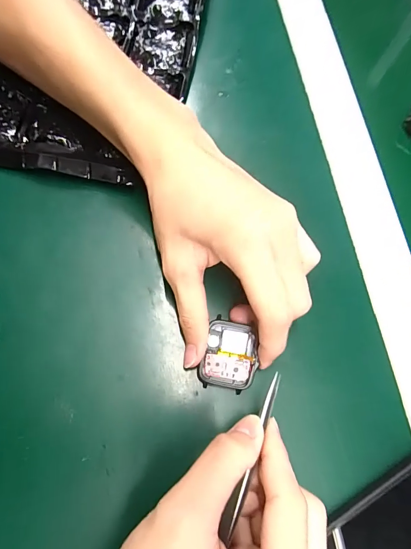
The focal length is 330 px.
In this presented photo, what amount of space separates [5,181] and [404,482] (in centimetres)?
35.0

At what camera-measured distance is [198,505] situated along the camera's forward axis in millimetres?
126

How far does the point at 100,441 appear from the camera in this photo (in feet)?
0.631

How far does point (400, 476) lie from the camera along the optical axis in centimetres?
18.9

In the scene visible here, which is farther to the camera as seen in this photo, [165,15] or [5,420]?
[165,15]

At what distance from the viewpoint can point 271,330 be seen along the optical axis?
7.39 inches

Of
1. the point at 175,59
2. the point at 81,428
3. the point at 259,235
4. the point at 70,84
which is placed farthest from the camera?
the point at 175,59

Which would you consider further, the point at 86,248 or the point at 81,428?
the point at 86,248

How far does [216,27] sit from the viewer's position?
0.346 metres

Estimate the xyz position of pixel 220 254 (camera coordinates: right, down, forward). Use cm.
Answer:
(0.8, -0.8, 18.9)

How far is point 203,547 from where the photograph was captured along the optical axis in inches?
4.65

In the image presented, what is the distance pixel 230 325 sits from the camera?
21.8 cm

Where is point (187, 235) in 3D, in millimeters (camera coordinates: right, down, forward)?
(-11, -20, 204)

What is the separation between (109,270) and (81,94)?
0.361 feet

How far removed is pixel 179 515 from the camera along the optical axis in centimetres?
12.3

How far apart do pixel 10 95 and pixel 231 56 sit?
0.624 feet

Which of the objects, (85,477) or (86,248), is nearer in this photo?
(85,477)

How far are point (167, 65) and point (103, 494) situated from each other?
1.102 feet

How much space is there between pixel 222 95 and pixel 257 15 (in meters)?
0.091

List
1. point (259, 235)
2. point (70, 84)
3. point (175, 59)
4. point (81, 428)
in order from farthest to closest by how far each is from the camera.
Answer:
point (175, 59)
point (70, 84)
point (81, 428)
point (259, 235)

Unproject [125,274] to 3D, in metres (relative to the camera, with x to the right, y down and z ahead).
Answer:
(-0.058, 0.004, 0.237)

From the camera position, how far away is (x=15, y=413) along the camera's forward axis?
19.5 centimetres
